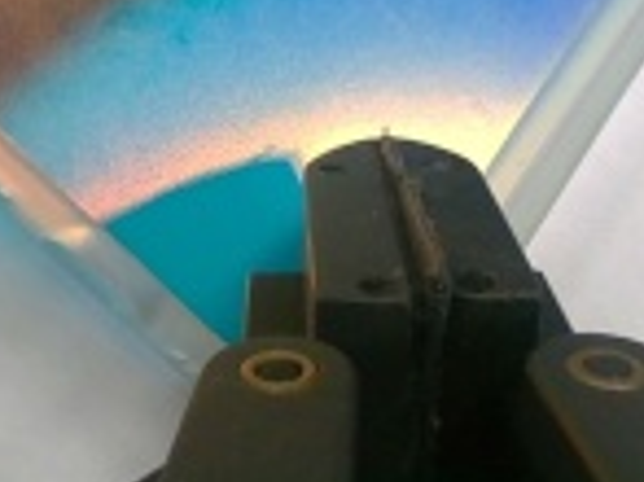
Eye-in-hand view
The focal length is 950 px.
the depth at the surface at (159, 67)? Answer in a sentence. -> I'd say 11.1 centimetres.
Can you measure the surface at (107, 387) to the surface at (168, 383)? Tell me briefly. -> Estimated: 0.7 centimetres.
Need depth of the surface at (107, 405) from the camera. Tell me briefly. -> About 10.3 centimetres from the camera.
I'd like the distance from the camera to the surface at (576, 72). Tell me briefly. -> 13.4 centimetres from the camera.
